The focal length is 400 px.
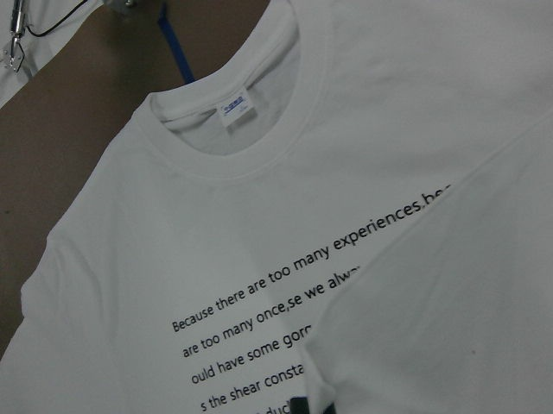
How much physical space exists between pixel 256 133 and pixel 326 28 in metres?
0.09

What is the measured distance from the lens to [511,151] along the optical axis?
0.802 ft

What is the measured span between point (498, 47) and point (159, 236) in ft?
0.97

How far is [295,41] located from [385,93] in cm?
8.4

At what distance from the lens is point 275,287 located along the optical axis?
1.011ft

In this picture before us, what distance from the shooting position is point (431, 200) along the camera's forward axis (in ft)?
0.86

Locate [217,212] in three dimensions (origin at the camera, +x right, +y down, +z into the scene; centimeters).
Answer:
(-5.0, 0.6, 33.4)

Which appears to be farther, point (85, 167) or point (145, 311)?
point (85, 167)

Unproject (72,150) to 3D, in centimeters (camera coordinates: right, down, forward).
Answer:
(-21.1, -5.7, 41.0)

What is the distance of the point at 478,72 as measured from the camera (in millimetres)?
255

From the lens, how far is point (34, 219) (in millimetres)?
431

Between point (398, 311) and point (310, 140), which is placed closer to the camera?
point (398, 311)

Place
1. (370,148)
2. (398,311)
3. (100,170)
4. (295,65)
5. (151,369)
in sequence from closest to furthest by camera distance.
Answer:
(398,311), (370,148), (295,65), (151,369), (100,170)

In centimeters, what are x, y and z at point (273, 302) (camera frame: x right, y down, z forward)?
(-0.3, 7.5, 30.8)

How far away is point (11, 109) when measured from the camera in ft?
1.49

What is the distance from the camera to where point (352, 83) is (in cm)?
29.0

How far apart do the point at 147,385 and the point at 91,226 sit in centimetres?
16.1

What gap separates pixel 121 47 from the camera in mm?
386

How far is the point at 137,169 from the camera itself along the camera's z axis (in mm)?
371

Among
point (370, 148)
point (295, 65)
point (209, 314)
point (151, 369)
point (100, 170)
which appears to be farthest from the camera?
point (100, 170)

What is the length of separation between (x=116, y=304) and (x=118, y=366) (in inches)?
2.21

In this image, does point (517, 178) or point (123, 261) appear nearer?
point (517, 178)

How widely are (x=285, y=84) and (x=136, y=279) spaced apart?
0.719ft
